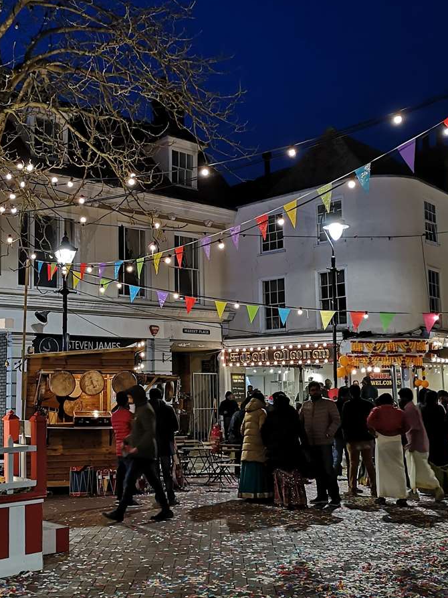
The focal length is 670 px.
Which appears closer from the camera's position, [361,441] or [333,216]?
[361,441]

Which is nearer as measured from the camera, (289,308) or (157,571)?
(157,571)

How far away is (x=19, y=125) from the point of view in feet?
32.7

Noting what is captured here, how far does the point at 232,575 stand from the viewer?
6370 millimetres

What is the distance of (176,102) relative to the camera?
1071 cm

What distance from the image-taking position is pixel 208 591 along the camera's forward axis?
19.1 feet

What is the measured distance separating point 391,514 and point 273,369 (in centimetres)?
1540

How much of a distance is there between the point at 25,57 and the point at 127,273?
12533mm

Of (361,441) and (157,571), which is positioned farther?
(361,441)

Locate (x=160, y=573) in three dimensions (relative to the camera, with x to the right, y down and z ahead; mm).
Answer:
(-618, 2685, 6431)

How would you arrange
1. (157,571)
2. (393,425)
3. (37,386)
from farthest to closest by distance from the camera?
(37,386) → (393,425) → (157,571)

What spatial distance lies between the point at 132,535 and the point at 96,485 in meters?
4.41

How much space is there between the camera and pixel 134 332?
22299 millimetres

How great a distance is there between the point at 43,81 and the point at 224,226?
14814mm

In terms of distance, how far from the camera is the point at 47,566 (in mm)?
6668

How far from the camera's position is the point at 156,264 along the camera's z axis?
1913 cm

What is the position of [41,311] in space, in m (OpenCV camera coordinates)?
(-5.59, 0.38, 20.04)

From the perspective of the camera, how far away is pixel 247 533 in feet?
27.7

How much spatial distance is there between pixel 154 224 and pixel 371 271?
14370 millimetres

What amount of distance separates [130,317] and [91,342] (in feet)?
5.25

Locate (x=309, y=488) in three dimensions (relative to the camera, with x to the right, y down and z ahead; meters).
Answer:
(1.76, 3.91, 13.81)

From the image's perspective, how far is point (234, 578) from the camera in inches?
247

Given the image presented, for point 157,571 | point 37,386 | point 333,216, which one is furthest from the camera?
point 333,216
